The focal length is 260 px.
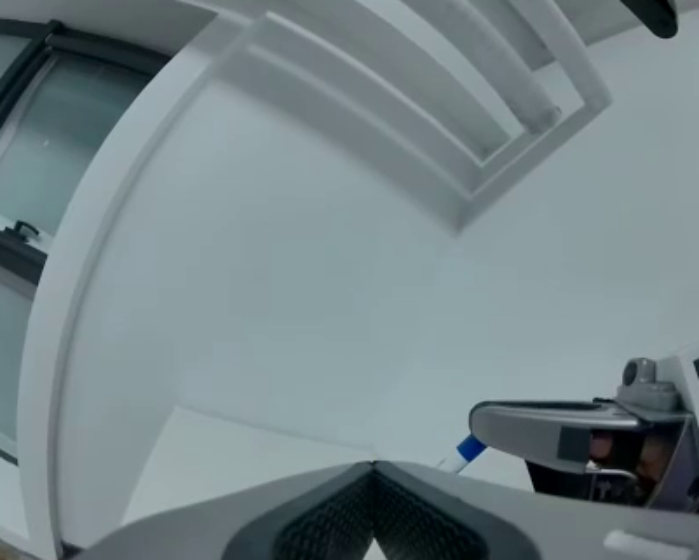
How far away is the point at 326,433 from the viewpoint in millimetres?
695

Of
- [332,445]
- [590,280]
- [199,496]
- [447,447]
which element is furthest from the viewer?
[332,445]

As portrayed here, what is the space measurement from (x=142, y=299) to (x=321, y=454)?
0.60 metres

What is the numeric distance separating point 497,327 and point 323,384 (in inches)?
19.81

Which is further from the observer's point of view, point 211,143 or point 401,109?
point 401,109

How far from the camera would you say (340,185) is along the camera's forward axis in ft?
2.53

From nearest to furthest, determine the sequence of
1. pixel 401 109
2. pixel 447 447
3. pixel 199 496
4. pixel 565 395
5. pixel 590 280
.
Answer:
pixel 199 496
pixel 565 395
pixel 590 280
pixel 447 447
pixel 401 109

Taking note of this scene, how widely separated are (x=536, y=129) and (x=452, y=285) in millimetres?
641

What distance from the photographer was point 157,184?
597mm

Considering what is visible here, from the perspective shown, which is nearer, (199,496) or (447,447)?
(199,496)

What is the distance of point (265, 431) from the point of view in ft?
2.00

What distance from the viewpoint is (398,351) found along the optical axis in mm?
806

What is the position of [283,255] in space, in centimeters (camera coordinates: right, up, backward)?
(-17.3, 6.6, -69.9)

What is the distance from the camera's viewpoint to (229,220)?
2.153ft

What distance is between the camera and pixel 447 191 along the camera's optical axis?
91.7cm

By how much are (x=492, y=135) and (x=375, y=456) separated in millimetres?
1244

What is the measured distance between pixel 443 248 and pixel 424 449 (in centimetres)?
65.7

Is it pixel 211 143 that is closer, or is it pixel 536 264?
pixel 536 264

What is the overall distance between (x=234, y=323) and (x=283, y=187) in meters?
0.38

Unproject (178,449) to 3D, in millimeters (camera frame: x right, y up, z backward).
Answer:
(-337, -301, -393)

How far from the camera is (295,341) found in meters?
0.69

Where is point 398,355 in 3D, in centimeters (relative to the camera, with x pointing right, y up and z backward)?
(15.5, -23.8, -80.5)

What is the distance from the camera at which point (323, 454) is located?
0.60 meters
